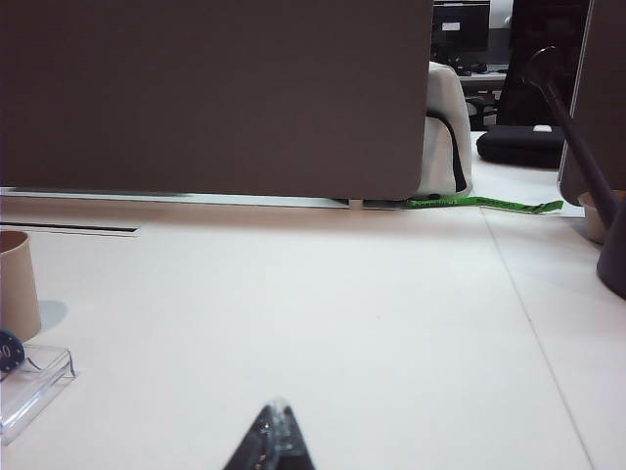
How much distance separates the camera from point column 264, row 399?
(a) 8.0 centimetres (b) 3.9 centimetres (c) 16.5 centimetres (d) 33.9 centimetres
d
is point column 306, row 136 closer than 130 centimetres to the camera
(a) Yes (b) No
a
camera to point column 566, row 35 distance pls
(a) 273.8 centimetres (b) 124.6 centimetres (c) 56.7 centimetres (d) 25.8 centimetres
a
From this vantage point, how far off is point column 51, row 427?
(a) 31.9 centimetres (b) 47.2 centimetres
a
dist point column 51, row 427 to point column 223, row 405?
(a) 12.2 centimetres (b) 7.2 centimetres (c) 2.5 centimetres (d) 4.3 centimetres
a
